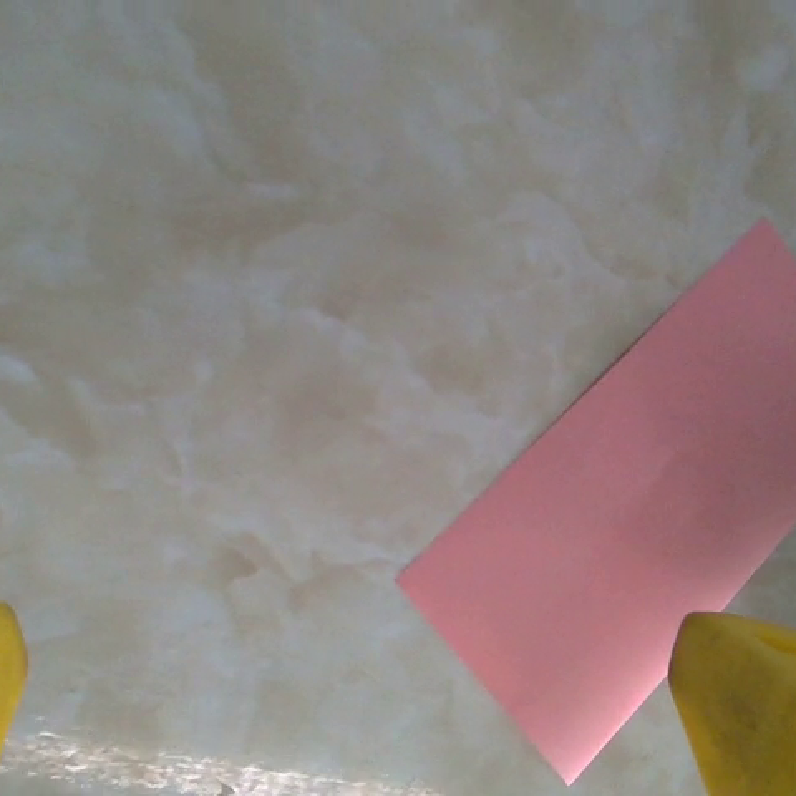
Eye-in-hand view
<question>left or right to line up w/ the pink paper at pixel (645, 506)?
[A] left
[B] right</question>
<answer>B</answer>
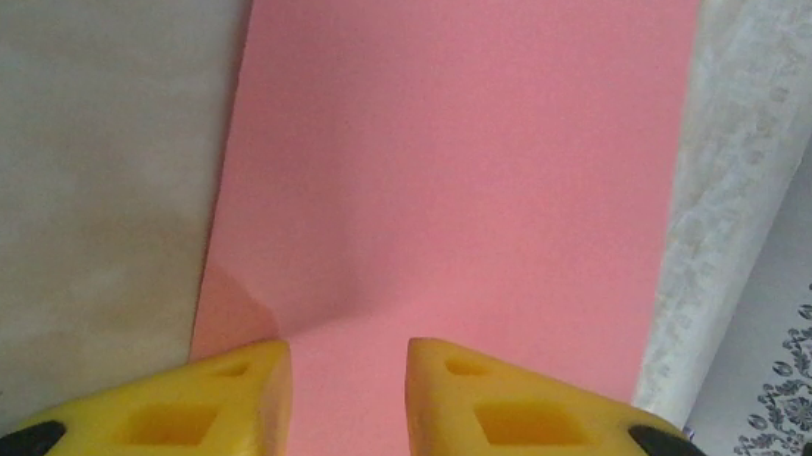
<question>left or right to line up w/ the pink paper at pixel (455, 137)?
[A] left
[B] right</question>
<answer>B</answer>
